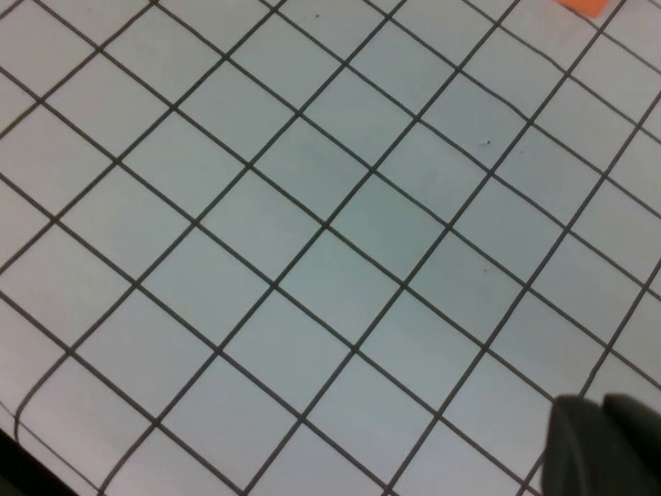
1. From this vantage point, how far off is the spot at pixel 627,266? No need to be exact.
35 centimetres
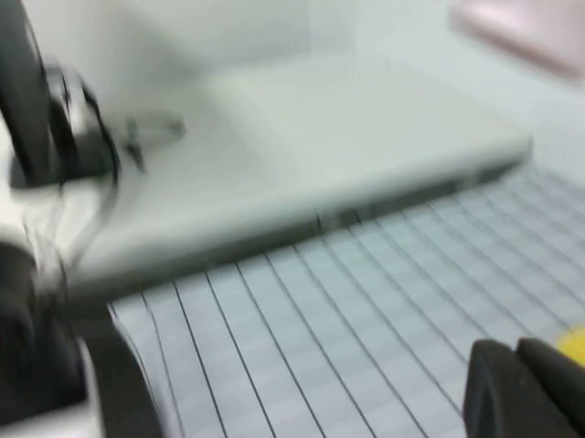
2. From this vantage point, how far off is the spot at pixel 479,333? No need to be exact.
55 centimetres
